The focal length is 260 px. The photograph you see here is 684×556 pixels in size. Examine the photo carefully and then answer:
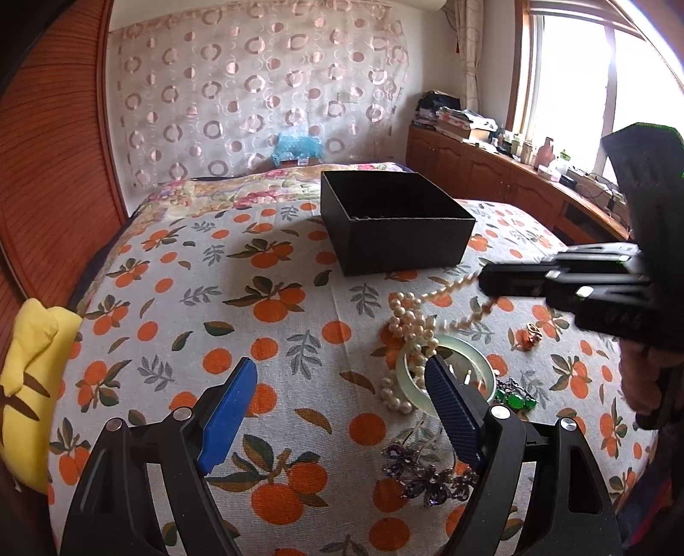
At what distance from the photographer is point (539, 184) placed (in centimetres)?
100.0

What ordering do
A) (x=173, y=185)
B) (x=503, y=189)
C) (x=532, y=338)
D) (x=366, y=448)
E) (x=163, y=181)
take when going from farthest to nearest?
1. (x=163, y=181)
2. (x=503, y=189)
3. (x=173, y=185)
4. (x=532, y=338)
5. (x=366, y=448)

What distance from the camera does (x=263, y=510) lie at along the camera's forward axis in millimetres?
96

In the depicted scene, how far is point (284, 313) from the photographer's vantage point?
19.7cm

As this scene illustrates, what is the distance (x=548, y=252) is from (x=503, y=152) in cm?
158.4

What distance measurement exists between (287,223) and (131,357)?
0.22 meters

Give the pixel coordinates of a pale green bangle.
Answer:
(478, 364)

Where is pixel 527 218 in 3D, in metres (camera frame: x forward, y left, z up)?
(0.392, -0.351, 0.136)

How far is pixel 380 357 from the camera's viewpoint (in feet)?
0.57

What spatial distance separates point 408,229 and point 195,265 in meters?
0.20

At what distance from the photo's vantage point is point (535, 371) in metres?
0.16

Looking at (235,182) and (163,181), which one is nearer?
(235,182)

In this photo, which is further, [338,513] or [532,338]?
[532,338]

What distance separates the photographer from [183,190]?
105.3cm

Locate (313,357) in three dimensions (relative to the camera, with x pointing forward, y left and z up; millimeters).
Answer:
(171, 19, -44)

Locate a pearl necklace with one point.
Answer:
[410, 325]

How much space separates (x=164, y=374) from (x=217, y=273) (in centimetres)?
10.9

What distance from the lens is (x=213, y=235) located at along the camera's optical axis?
0.910 feet

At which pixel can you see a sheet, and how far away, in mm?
(239, 308), 198 mm

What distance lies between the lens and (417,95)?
172.1 centimetres

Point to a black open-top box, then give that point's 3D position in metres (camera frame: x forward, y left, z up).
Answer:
(397, 223), at (0.203, -0.045, 0.054)

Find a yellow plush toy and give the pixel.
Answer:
(30, 377)
